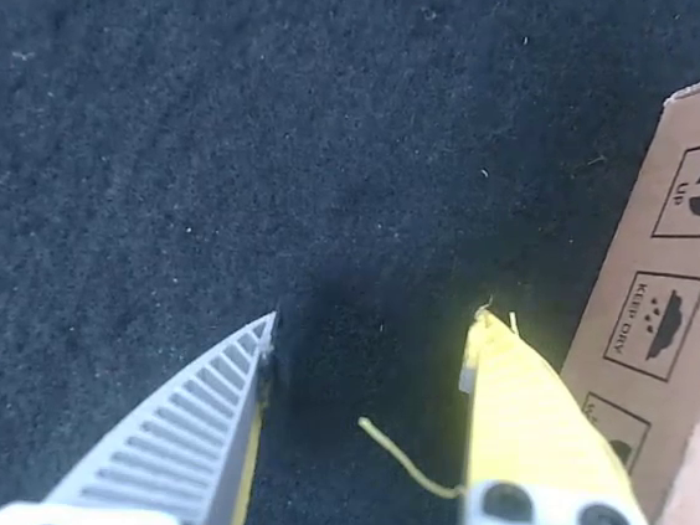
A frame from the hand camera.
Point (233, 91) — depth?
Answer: Maybe 134 millimetres.
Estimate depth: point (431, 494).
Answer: Point (431, 494) sits about 149 millimetres away.
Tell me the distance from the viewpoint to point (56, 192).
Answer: Maybe 130 millimetres.
